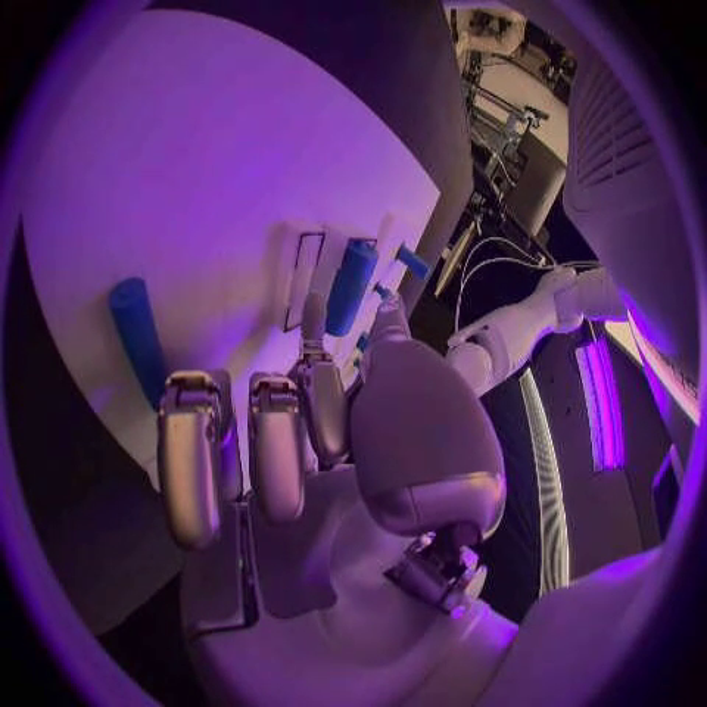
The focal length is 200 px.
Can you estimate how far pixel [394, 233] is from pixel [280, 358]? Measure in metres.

0.160 metres.

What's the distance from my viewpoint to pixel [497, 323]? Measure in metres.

0.324 metres.

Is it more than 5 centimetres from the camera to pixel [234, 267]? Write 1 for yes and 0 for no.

1

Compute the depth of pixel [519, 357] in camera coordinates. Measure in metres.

0.307 metres.

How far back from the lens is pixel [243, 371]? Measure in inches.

5.1 inches.

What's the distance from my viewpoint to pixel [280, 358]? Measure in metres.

0.160 metres.

